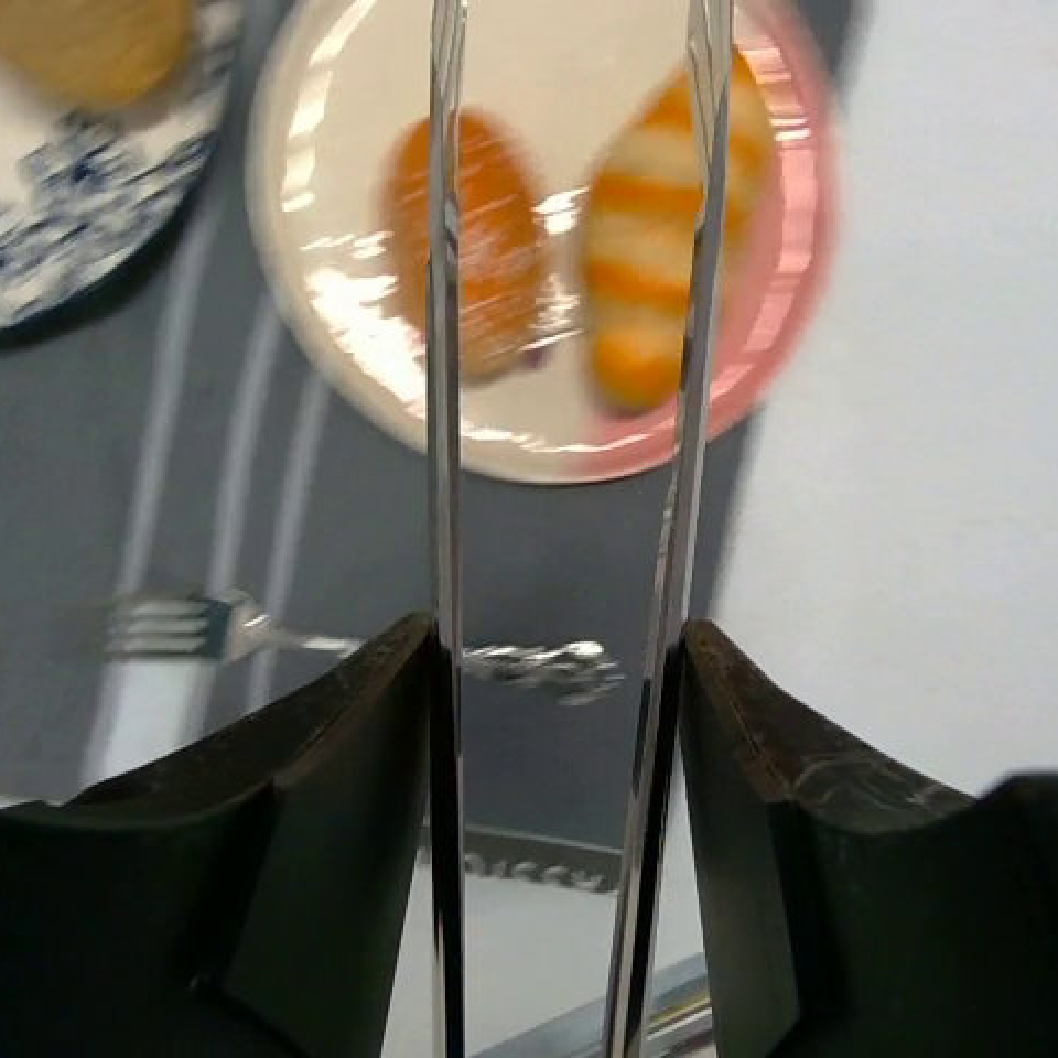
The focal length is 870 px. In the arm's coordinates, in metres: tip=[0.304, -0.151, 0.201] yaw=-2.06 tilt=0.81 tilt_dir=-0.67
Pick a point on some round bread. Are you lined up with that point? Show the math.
Round bread: at (479, 245)
Spot straight below the gripper: (487, 537)
Error right in the picture ≈ -0.003 m
Error up in the picture ≈ 0.105 m
Picture right, in the arm's axes = (cos(yaw), sin(yaw)) = (cos(-2.06), sin(-2.06)) = (-0.470, -0.883)
Picture up, in the arm's axes = (-sin(yaw), cos(yaw)) = (0.883, -0.470)
Move = error right × picture right + error up × picture up = -0.003 × (-0.470, -0.883) + 0.105 × (0.883, -0.470) = (0.094, -0.047) m
Target = tip + move = (0.304, -0.151) + (0.094, -0.047) = (0.398, -0.198) m
Distance to move = √(0.094² + (-0.047)²) = 0.105 m
Lined up (within 0.02 m)? 0.105 ≥ 0.02, so no
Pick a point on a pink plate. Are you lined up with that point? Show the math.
Pink plate: at (794, 289)
Spot straight below the gripper: (487, 537)
Error right in the picture ≈ 0.117 m
Error up in the picture ≈ 0.094 m
Picture right, in the arm's axes = (cos(yaw), sin(yaw)) = (cos(-2.06), sin(-2.06)) = (-0.470, -0.883)
Picture up, in the arm's axes = (-sin(yaw), cos(yaw)) = (0.883, -0.470)
Move = error right × picture right + error up × picture up = 0.117 × (-0.470, -0.883) + 0.094 × (0.883, -0.470) = (0.028, -0.147) m
Target = tip + move = (0.304, -0.151) + (0.028, -0.147) = (0.332, -0.298) m
Distance to move = √(0.028² + (-0.147)²) = 0.150 m
Lined up (within 0.02 m)? 0.150 ≥ 0.02, so no
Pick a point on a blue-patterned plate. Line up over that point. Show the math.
Blue-patterned plate: at (34, 245)
Spot straight below the gripper: (487, 537)
Error right in the picture ≈ -0.148 m
Error up in the picture ≈ 0.100 m
Picture right, in the arm's axes = (cos(yaw), sin(yaw)) = (cos(-2.06), sin(-2.06)) = (-0.470, -0.883)
Picture up, in the arm's axes = (-sin(yaw), cos(yaw)) = (0.883, -0.470)
Move = error right × picture right + error up × picture up = -0.148 × (-0.470, -0.883) + 0.100 × (0.883, -0.470) = (0.158, 0.084) m
Target = tip + move = (0.304, -0.151) + (0.158, 0.084) = (0.462, -0.067) m
Distance to move = √(0.158² + 0.084²) = 0.179 m
Lined up already (within 0.02 m)? 0.179 ≥ 0.02, so no
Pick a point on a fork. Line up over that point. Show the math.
Fork: at (190, 629)
Spot straight below the gripper: (487, 537)
Error right in the picture ≈ -0.108 m
Error up in the picture ≈ -0.033 m
Picture right, in the arm's axes = (cos(yaw), sin(yaw)) = (cos(-2.06), sin(-2.06)) = (-0.470, -0.883)
Picture up, in the arm's axes = (-sin(yaw), cos(yaw)) = (0.883, -0.470)
Move = error right × picture right + error up × picture up = -0.108 × (-0.470, -0.883) + (-0.033) × (0.883, -0.470) = (0.022, 0.111) m
Target = tip + move = (0.304, -0.151) + (0.022, 0.111) = (0.326, -0.040) m
Distance to move = √(0.022² + 0.111²) = 0.113 m
Lined up already (within 0.02 m)? 0.113 ≥ 0.02, so no
